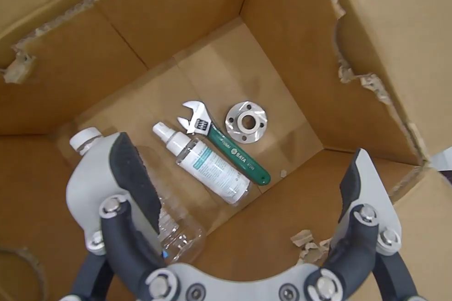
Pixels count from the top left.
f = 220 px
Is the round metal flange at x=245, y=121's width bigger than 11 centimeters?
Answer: Nope.
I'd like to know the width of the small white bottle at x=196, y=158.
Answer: About 3.8 centimeters.
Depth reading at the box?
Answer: It's 16.1 centimeters away.
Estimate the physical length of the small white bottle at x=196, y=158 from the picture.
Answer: I'd put the small white bottle at x=196, y=158 at 13.6 centimeters.
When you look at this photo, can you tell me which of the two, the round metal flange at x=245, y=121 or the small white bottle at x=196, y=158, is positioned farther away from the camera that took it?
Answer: That's the round metal flange.
